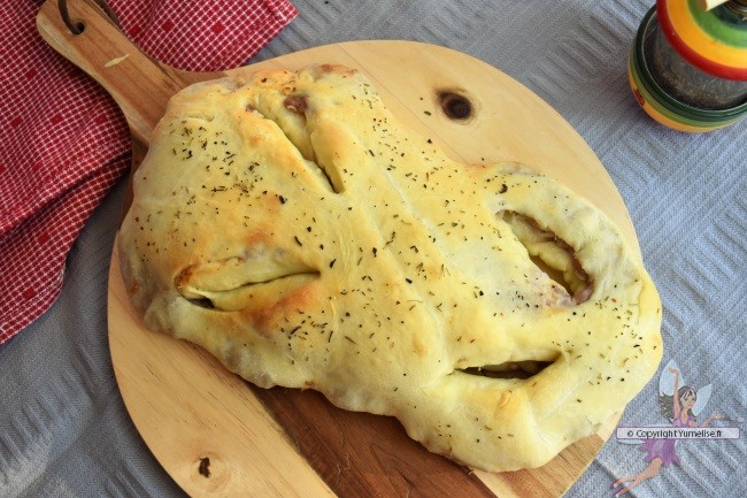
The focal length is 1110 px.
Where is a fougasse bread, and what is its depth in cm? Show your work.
Pixel: (385, 267)
Endpoints: (141, 166), (647, 377)
Size in the image = √((647 − 141)² + (377 − 166)²) = 548 px
Real size ≈ 29.0 cm
Distance = focal length × real size / size in the image = 1110 × 29.0 / 548 = 58.7 cm
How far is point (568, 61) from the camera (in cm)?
72.7
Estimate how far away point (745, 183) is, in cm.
70.5
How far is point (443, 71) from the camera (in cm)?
67.1
